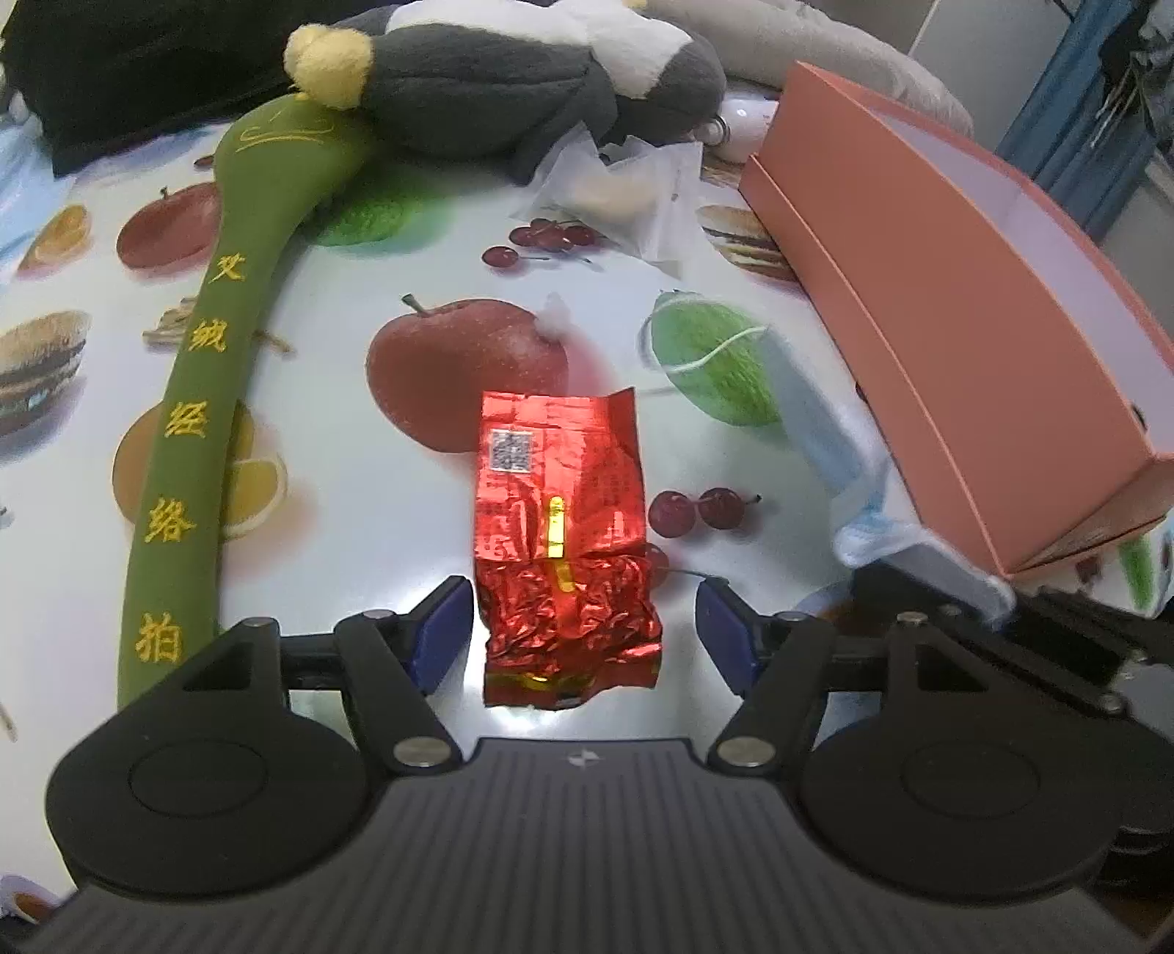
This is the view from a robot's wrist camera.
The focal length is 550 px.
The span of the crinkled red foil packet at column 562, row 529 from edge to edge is 5.3 centimetres.
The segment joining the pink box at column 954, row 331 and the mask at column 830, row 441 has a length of 11.5 centimetres.
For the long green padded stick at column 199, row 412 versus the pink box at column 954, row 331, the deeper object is the pink box.
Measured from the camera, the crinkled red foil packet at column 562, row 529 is 16.7 centimetres away.
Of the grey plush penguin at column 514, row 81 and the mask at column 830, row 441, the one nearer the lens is the mask.
